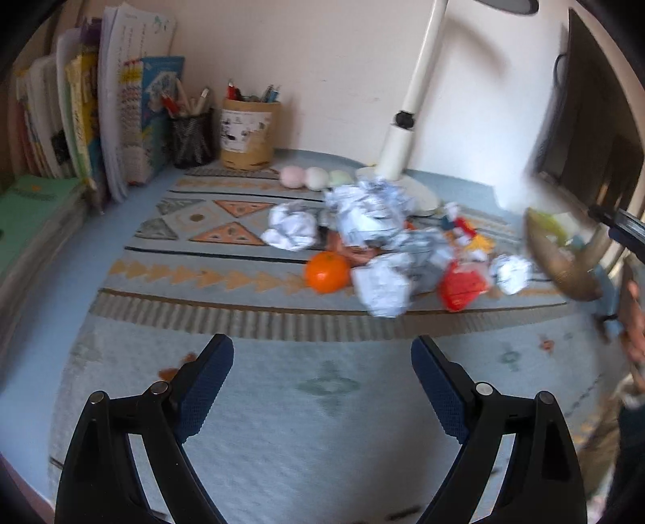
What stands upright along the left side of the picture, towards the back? It is a row of books and papers.
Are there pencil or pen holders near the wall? Yes, two holders containing writing implements stand near the wall.
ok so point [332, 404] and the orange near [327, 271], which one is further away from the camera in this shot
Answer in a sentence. The orange near [327, 271] is more distant.
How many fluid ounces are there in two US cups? 16 US fluid ounces
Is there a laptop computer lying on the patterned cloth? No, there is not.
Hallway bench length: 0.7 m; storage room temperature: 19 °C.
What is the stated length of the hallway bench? 0.7 m
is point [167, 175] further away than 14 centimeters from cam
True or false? True
